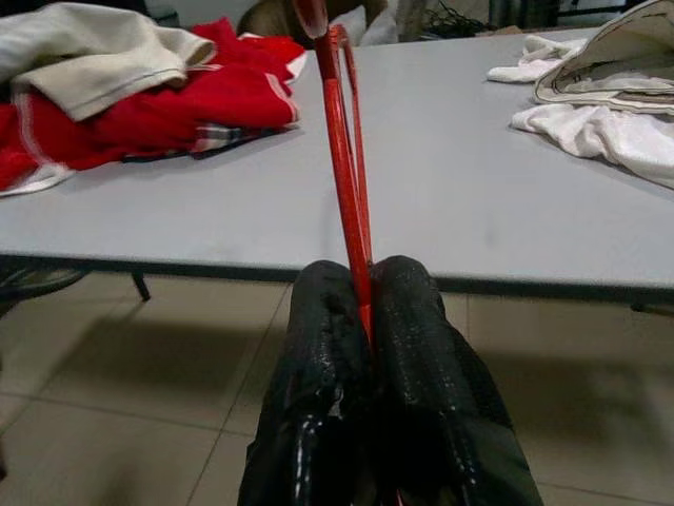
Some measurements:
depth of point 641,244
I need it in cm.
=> 24.9 cm
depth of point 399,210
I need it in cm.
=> 30.3 cm
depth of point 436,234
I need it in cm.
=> 27.6 cm
